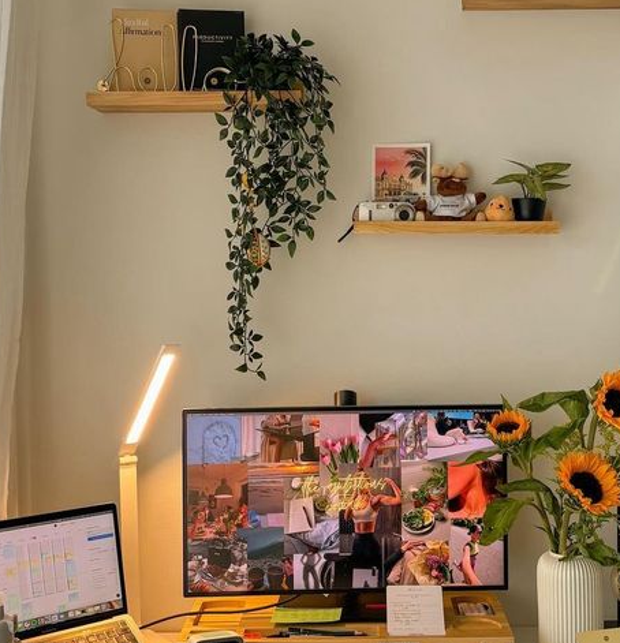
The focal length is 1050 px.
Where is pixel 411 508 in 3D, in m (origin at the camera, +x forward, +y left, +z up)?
(2.06, -0.20, -0.37)

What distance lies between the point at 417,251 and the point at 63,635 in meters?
1.05

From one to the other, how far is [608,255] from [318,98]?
0.70 m

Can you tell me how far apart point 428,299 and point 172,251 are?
21.9 inches

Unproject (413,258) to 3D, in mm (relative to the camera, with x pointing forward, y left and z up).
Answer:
(2256, -221, 134)

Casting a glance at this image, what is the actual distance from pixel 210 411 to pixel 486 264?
670mm

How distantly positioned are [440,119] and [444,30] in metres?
0.18

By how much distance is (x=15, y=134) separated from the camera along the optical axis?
2090mm

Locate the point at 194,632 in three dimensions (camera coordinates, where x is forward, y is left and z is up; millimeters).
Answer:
(1932, 215, -580)

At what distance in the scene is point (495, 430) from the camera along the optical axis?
1.98 metres

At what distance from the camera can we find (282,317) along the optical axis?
7.43ft

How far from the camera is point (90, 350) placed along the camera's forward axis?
229 centimetres

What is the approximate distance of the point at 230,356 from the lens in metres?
2.27

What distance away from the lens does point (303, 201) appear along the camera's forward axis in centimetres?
216

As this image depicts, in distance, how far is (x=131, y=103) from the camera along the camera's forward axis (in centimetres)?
215

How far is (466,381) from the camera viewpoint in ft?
7.41

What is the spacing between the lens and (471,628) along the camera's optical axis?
1.96 m

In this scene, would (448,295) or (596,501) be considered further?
(448,295)

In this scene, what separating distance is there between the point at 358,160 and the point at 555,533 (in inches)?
34.4

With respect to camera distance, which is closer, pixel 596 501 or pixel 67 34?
pixel 596 501
